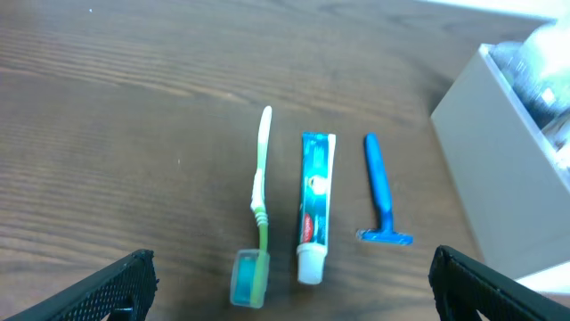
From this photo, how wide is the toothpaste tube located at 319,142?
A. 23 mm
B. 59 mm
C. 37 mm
A. 23 mm
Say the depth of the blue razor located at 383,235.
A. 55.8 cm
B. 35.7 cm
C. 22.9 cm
C. 22.9 cm
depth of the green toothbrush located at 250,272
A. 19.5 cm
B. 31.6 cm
A. 19.5 cm
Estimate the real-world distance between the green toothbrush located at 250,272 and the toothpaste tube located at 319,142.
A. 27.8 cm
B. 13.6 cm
B. 13.6 cm
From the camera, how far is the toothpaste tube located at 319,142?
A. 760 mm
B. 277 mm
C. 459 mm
B. 277 mm
